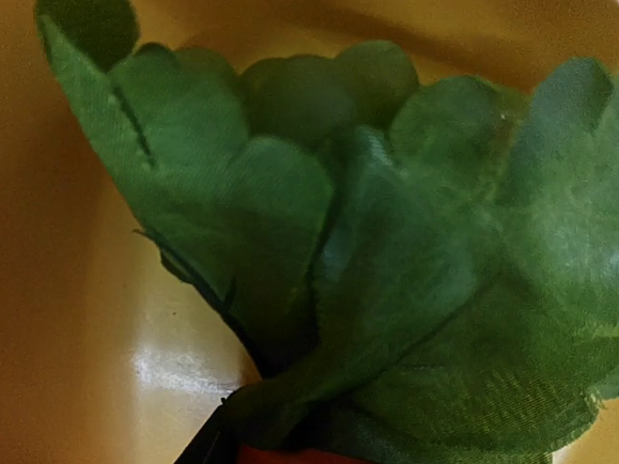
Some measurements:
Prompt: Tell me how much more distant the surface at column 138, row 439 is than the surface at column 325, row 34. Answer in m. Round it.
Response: By about 0.02 meters.

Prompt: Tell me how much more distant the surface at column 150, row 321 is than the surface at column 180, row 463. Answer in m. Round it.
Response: By about 0.03 meters.

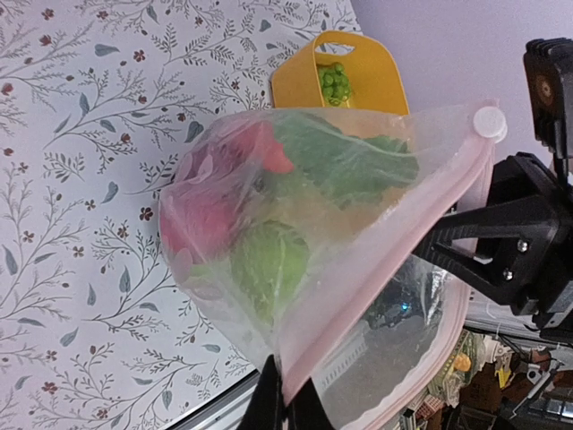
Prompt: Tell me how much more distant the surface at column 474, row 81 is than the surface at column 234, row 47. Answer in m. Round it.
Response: By about 0.10 meters.

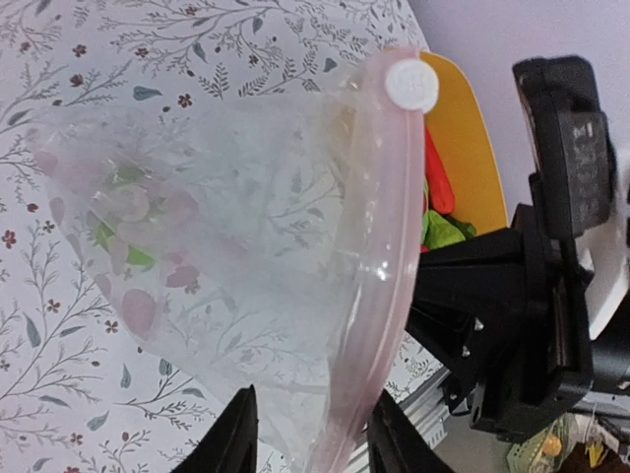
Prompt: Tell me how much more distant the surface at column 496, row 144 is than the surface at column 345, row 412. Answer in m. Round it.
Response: By about 0.49 meters.

